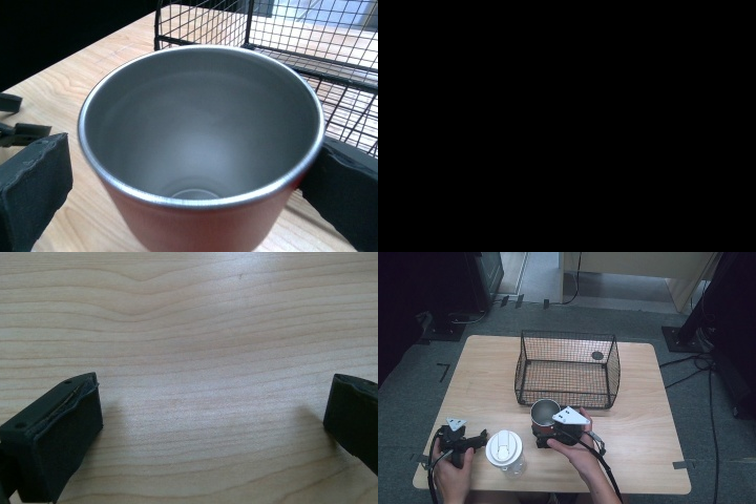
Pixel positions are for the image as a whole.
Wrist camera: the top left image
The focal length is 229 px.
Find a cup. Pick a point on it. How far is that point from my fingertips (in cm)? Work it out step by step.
Where the fingertips would meet: pixel (180, 139), depth ≈ 11.2 cm
Cup: pixel (199, 130), depth ≈ 13.4 cm
Ahead = object depth - fingertip depth = 13.4 - 11.2 = 2.2 cm
Right of the fingertips ≈ 1.3 cm
Down from the fingertips ≈ -0.4 cm
Straight-line distance = sqrt(ahead^2 + right^2 + down^2) = sqrt(2.2^2 + 1.3^2 + (-0.4)^2) = 2.6 cm
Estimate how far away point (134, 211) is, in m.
0.07
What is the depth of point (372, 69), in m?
0.28
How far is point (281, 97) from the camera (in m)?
0.10
